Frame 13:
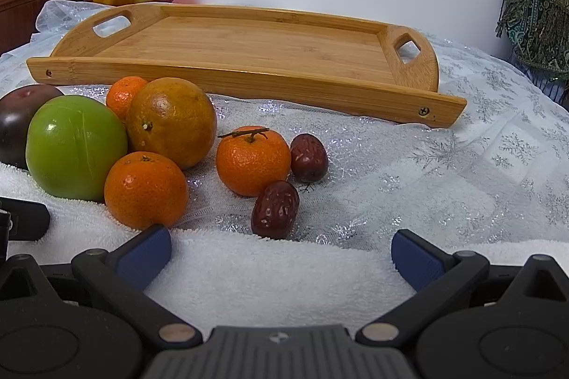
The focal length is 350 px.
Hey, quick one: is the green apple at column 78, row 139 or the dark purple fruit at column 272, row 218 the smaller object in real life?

The dark purple fruit.

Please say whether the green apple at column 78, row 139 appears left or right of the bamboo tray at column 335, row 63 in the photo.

Left.

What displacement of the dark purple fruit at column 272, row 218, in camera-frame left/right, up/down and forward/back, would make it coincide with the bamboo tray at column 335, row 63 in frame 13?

2.2 in to the right / 4.6 in up / 6.7 in forward.

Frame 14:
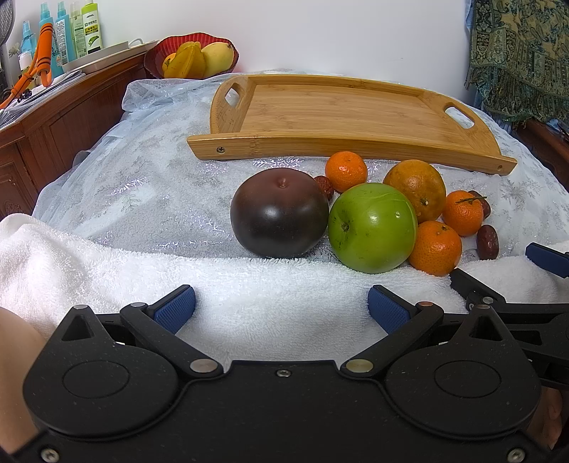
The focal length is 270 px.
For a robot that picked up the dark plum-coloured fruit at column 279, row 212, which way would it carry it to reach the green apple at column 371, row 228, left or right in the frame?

Right.

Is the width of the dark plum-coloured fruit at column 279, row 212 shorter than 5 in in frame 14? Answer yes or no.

Yes.

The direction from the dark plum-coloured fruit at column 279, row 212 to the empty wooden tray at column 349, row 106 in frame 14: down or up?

Up.

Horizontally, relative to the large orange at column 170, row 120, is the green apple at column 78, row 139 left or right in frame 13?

Left.

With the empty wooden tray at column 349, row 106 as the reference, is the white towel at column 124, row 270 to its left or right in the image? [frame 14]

Left.

